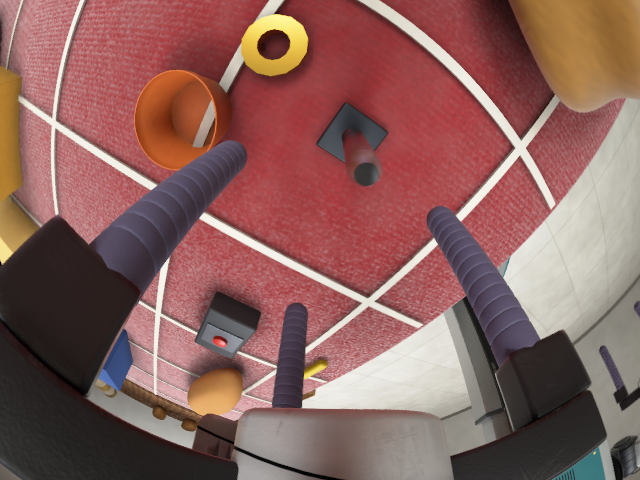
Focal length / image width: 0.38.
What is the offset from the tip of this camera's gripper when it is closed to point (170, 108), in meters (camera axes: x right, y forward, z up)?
(-0.139, 0.031, 0.116)

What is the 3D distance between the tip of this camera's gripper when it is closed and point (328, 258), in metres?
0.127

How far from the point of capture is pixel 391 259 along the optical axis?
26.2 centimetres

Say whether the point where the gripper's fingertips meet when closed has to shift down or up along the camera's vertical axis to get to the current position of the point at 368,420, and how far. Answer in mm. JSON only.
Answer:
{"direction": "down", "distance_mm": 34}

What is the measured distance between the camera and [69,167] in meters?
0.202

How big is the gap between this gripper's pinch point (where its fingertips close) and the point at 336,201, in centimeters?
9.2

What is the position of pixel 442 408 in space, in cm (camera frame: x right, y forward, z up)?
(202.6, 302.2, -278.7)

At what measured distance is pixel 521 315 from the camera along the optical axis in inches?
2.29

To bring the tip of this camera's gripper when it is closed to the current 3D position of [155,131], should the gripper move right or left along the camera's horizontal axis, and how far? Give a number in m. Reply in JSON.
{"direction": "left", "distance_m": 0.144}

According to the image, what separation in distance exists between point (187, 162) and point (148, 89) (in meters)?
0.071

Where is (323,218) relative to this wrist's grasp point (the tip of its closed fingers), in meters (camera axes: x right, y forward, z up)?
(0.001, 0.096, 0.017)

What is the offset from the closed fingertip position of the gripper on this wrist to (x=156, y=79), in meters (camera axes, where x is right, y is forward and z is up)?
(-0.123, -0.016, 0.115)

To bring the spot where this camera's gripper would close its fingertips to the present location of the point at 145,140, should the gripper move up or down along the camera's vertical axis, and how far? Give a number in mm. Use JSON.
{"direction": "up", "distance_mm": 78}

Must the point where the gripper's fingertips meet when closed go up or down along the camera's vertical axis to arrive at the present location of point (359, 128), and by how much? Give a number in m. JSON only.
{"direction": "up", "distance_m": 0.085}

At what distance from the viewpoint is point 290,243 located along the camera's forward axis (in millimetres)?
256

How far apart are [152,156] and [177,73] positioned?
2.75 inches

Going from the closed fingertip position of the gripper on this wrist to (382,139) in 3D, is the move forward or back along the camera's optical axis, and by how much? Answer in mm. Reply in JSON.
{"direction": "forward", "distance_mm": 43}

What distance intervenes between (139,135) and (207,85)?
75 millimetres

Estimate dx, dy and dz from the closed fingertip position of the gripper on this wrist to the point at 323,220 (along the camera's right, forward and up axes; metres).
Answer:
(0.001, 0.097, 0.015)

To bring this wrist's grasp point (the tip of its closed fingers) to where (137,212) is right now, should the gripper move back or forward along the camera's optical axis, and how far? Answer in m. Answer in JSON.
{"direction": "back", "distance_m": 0.096}
